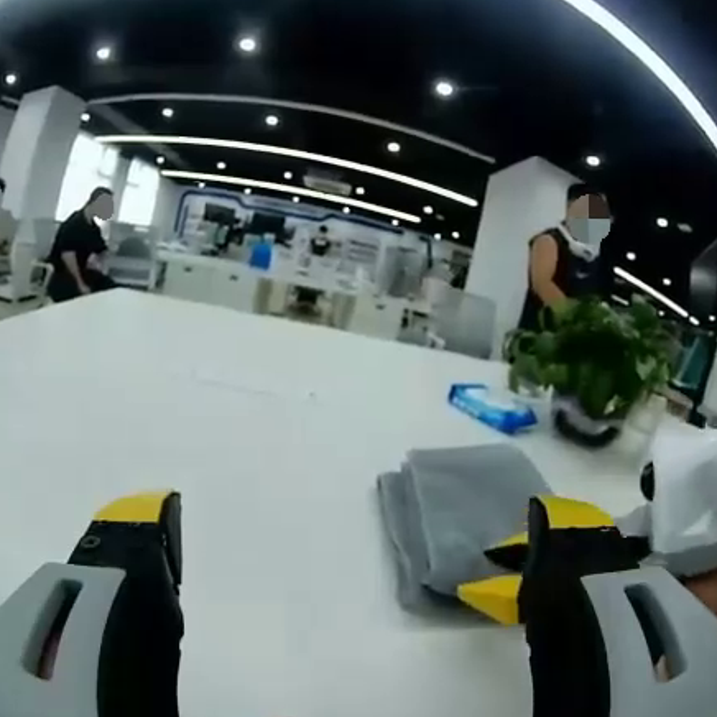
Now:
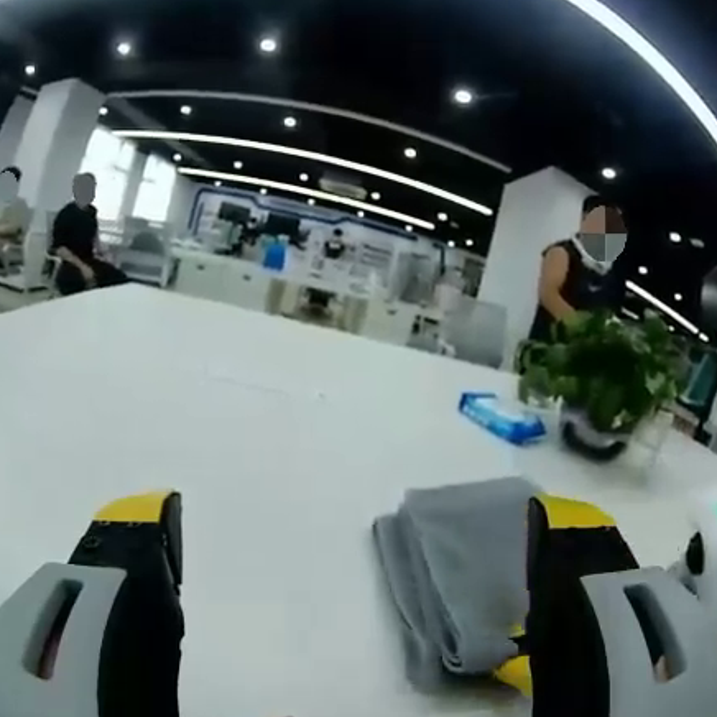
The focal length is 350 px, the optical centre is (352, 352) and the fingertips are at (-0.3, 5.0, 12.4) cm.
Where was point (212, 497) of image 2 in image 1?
[207, 498]
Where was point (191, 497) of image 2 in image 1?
[187, 497]
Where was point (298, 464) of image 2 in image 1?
[288, 462]
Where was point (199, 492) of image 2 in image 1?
[194, 492]
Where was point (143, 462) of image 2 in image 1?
[134, 464]
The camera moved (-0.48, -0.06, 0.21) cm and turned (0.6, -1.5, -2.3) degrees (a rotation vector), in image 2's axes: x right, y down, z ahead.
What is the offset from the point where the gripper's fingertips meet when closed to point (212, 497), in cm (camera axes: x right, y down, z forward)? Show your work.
In image 1: (207, 498)
Lens distortion: too large to triangulate
Estimated depth ≈ 26.6 cm
Right of the camera ≈ -12.0 cm
Down from the camera ≈ 12.6 cm
From the fingertips = (right, down, depth) − fingertips = (-12.0, 12.6, 26.6) − (-0.3, 5.0, 12.4) = (-11.7, 7.6, 14.2) cm
Between the fingers? no
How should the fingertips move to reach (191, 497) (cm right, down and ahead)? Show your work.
In image 1: (187, 497)
Lens distortion: too large to triangulate
Estimated depth ≈ 25.5 cm
Right of the camera ≈ -13.6 cm
Down from the camera ≈ 12.3 cm
From the fingertips = (right, down, depth) − fingertips = (-13.6, 12.3, 25.5) − (-0.3, 5.0, 12.4) = (-13.3, 7.3, 13.1) cm
Between the fingers? no
